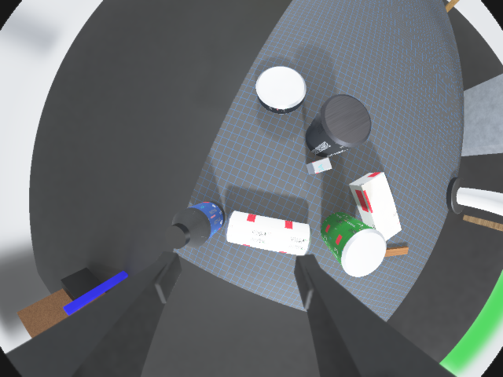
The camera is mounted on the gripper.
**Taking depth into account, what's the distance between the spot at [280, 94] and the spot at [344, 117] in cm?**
13

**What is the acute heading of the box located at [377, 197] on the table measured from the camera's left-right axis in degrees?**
63

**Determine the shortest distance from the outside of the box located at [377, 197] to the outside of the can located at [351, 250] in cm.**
2

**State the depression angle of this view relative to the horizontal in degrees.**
82

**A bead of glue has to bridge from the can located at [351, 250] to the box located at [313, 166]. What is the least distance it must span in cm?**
8

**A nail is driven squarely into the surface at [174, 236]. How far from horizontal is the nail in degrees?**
90

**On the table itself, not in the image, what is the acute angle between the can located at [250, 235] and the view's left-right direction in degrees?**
10

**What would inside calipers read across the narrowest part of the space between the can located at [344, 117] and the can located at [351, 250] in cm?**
10

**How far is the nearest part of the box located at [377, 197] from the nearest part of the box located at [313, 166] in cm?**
6

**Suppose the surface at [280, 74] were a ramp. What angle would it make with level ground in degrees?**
0

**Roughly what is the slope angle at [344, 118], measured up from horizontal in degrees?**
0

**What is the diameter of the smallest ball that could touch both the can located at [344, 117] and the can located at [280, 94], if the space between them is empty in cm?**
4

